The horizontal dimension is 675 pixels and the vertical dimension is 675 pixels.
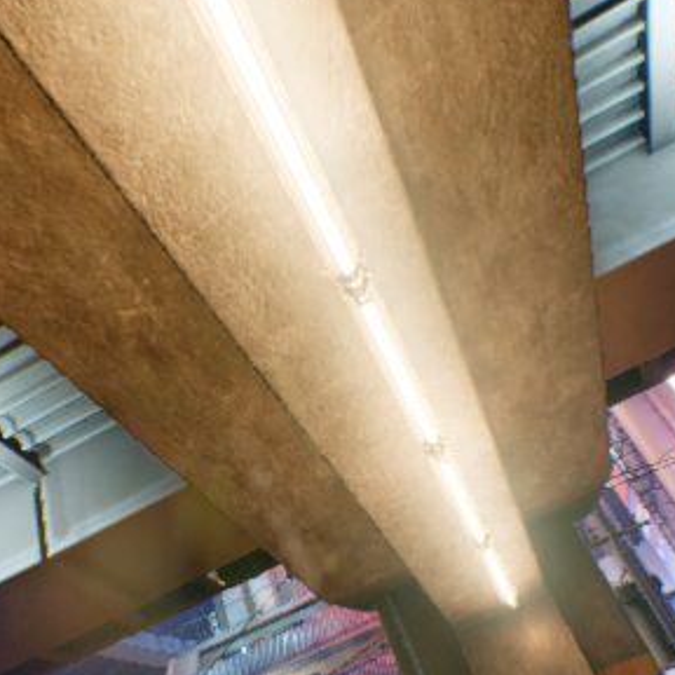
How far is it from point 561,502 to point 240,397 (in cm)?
620

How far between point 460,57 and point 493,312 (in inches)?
101

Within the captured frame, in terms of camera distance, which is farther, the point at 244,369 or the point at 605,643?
the point at 605,643

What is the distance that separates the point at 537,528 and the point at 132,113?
32.5 feet

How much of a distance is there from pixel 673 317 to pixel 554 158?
178 inches

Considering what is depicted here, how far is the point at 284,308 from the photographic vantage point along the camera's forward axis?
17.7ft

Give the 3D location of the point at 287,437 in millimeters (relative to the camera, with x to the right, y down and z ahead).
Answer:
(-525, 1045, 7466)

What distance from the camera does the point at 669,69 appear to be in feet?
28.6

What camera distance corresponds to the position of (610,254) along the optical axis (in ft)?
28.9

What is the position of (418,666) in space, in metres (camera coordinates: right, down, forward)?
(1.27, 5.25, 11.30)

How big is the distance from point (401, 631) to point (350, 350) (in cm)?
754

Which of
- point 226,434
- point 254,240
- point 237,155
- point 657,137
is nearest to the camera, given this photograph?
point 237,155

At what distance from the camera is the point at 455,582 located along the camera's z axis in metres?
9.81

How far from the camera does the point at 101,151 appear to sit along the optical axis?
13.7ft

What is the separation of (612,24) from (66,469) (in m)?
8.21

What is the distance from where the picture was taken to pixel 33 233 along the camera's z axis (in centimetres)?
506

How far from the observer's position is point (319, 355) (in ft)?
19.2

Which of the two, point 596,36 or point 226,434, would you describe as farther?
point 596,36

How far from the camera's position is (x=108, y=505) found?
912cm

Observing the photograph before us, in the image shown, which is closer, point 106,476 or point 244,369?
point 244,369

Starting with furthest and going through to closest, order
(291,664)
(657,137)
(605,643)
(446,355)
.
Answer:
(291,664) → (605,643) → (657,137) → (446,355)

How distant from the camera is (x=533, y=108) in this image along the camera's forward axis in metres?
5.78

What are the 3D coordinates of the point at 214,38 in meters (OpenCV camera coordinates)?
(-0.63, -1.44, 3.98)
